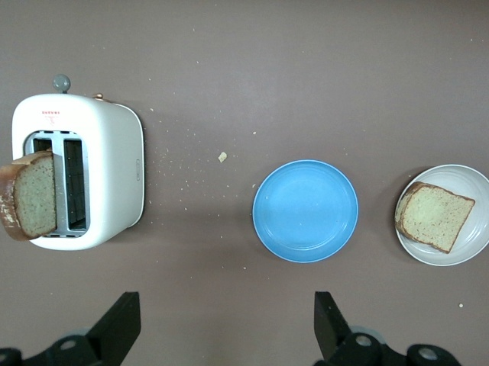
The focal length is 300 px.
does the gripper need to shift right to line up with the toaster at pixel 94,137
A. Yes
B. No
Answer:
B.
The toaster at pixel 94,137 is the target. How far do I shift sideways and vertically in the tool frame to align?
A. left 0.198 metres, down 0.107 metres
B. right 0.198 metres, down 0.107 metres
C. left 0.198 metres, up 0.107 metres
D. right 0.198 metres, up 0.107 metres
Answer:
C.
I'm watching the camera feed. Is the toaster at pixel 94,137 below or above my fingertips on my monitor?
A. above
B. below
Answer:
A.
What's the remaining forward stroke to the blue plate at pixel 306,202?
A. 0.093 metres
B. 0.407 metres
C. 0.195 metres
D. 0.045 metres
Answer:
B.
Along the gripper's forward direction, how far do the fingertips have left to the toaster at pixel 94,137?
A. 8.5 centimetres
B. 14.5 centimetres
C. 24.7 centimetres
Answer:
C.
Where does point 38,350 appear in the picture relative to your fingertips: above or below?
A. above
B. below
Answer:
B.
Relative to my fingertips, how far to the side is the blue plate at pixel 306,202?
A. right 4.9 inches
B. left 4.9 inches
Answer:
A.
